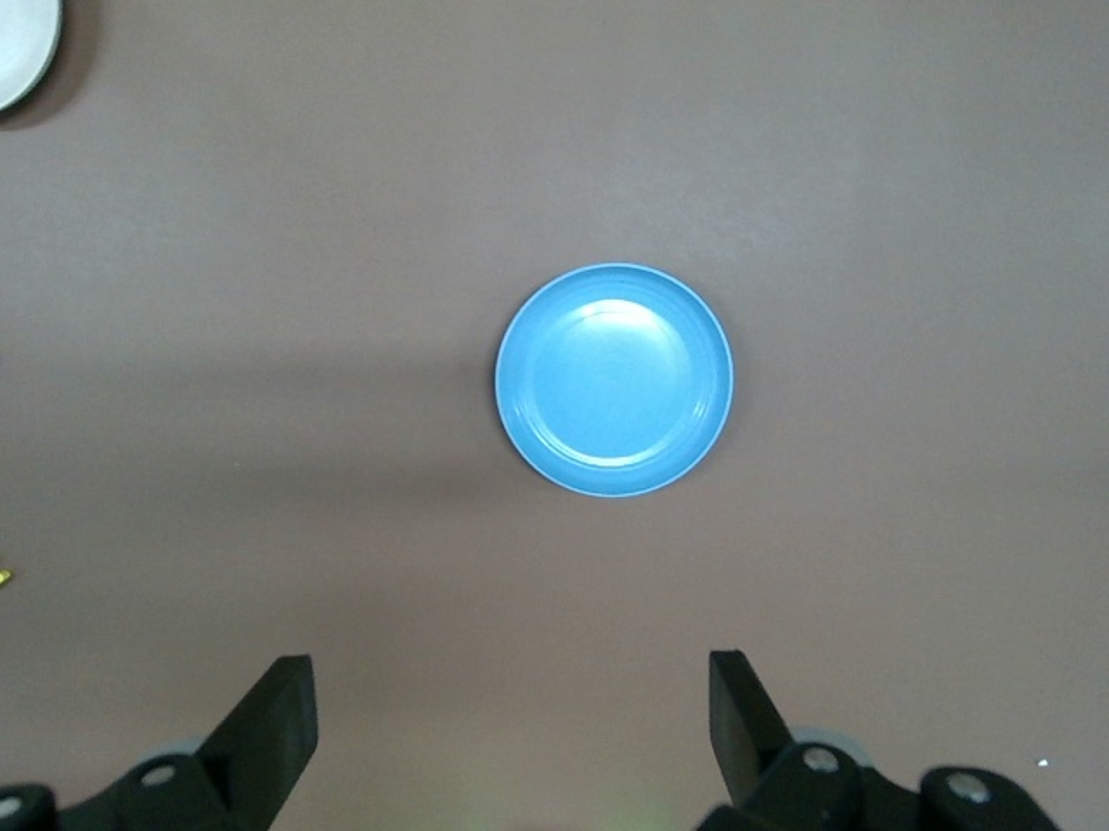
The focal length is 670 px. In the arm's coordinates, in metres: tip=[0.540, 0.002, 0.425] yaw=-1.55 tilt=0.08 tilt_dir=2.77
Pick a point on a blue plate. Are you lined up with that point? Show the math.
Blue plate: at (614, 362)
Where the gripper would land: (556, 394)
Offset right in the picture ≈ 0.050 m
Offset up in the picture ≈ 0.027 m
Picture right, in the arm's axes = (cos(yaw), sin(yaw)) = (cos(-1.55), sin(-1.55)) = (0.021, -1.000)
Picture up, in the arm's axes = (-sin(yaw), cos(yaw)) = (1.000, 0.021)
Move = offset right × picture right + offset up × picture up = 0.050 × (0.021, -1.000) + 0.027 × (1.000, 0.021) = (0.028, -0.049) m
New position = tip + move = (0.540, 0.002) + (0.028, -0.049) = (0.568, -0.047) m
Length of the move = √(0.028² + (-0.049)²) = 0.056 m
Lined up (within 0.02 m)? 0.056 ≥ 0.02, so no
